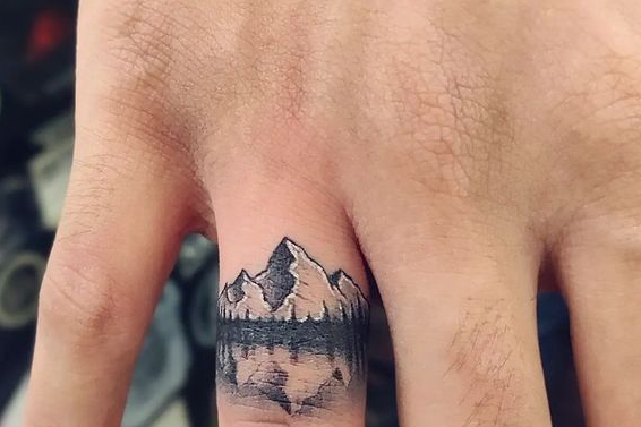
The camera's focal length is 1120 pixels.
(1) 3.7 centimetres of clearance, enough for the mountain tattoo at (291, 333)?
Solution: yes
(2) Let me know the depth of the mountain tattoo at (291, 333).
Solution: Depth: 14.4 centimetres.
